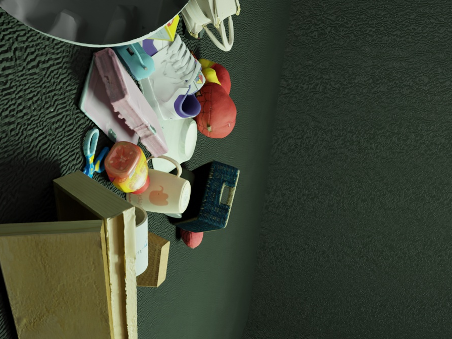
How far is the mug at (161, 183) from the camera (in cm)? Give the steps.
Edge pixels: (179, 163), (146, 211)
True size ~ 11.0 cm
Size in pixels = sqrt((179 - 146)**2 + (211 - 163)**2) = 58 px
Focal length ~ 460 px
Distance = focal length * true size / size in pixels = 460 * 11.0 / 58 = 87.2 cm
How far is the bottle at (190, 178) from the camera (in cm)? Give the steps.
Edge pixels: (183, 167), (178, 215)
True size ~ 11.3 cm
Size in pixels = sqrt((183 - 178)**2 + (215 - 167)**2) = 48 px
Distance = focal length * true size / size in pixels = 460 * 11.3 / 48 = 108.3 cm
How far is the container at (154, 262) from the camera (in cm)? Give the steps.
Edge pixels: (159, 236), (145, 286)
True size ~ 11.0 cm
Size in pixels = sqrt((159 - 145)**2 + (286 - 236)**2) = 52 px
Distance = focal length * true size / size in pixels = 460 * 11.0 / 52 = 97.3 cm
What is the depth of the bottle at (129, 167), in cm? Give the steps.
Edge pixels: (126, 141), (126, 193)
True size ~ 8.7 cm
Size in pixels = 193 - 141 = 52 px
Distance = focal length * true size / size in pixels = 460 * 8.7 / 52 = 77.0 cm
